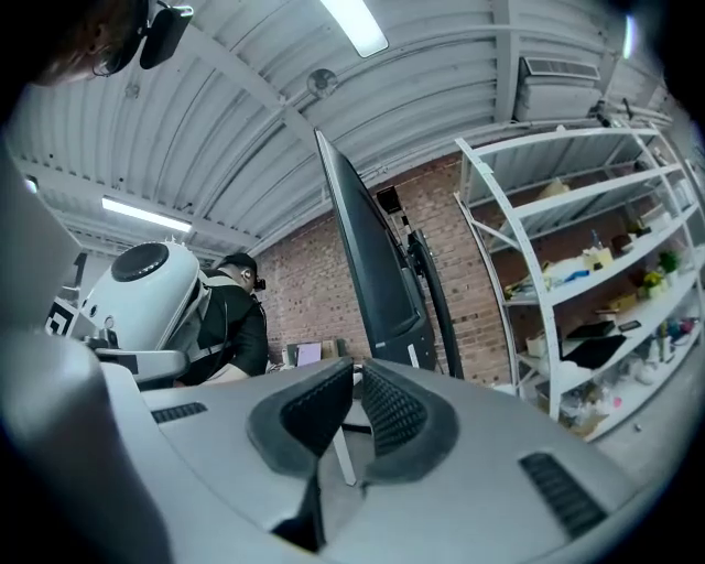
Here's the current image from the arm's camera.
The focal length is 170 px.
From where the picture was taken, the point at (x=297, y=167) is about 5.4 feet away.
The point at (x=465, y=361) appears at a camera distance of 3.5 feet.
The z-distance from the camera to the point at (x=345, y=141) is 4.8 feet.
